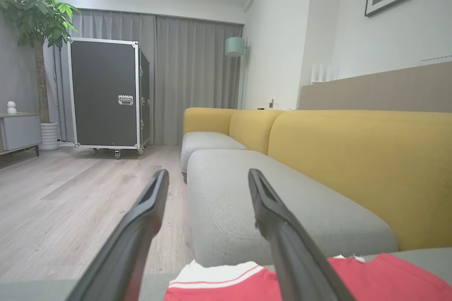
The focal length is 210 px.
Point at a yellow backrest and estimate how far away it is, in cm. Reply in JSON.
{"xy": [391, 158], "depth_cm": 65.1}
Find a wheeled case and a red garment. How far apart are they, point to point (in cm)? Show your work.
Wheeled case: at (109, 63), depth: about 217.3 cm
Red garment: at (388, 279), depth: about 32.4 cm
Gap in the image plane: about 183.1 cm
Depth gap = 217.3 - 32.4 = 184.9 cm
Total distance = sqrt(gap in the image plane^2 + depth gap^2) = sqrt(183.1^2 + 184.9^2) = 260.2 cm
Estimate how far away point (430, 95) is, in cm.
79.5
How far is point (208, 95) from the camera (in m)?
3.491
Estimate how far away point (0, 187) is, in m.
1.463
